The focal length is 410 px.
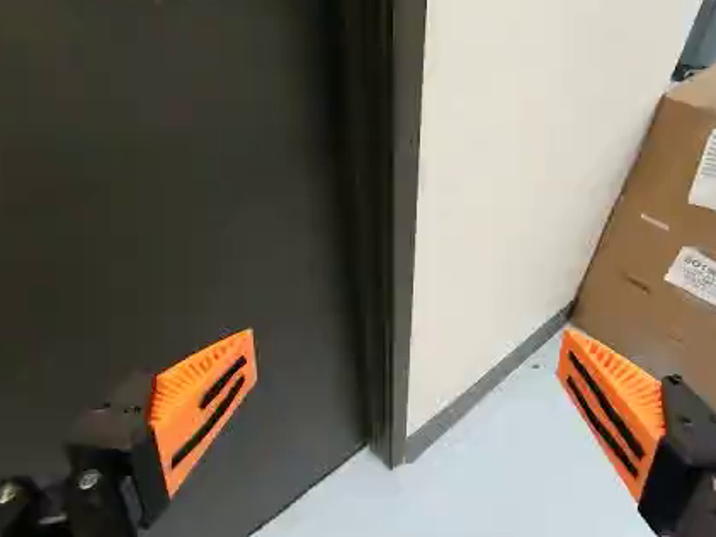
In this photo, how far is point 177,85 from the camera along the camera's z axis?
0.338 metres

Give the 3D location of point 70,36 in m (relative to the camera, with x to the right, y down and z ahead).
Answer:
(-0.198, -0.162, 0.288)

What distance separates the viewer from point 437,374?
0.792 meters

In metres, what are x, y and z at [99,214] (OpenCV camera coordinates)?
(-0.218, -0.047, 0.363)

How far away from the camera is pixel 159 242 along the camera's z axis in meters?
0.405

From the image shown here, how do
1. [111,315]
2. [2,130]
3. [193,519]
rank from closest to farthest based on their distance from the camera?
[2,130] → [111,315] → [193,519]

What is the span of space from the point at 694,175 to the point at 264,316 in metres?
0.841

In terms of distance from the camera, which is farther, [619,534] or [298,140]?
[619,534]

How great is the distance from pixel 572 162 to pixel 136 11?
637 mm

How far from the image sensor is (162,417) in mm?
132

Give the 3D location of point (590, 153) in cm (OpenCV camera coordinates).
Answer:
(41.9, -20.8, 67.6)

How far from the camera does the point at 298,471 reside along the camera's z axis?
810 mm

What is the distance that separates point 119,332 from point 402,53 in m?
0.386

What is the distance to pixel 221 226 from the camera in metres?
0.432

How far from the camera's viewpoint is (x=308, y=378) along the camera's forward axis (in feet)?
2.180

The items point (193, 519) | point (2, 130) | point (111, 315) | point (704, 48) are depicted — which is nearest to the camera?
point (2, 130)

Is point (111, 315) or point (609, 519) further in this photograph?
point (609, 519)

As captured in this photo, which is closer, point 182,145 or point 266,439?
point 182,145

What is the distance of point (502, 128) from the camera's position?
49.1 cm

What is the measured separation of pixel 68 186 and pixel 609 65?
27.08 inches

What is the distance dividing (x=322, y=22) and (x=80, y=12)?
187 millimetres

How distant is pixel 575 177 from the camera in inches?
27.23

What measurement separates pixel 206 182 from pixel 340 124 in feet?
0.494
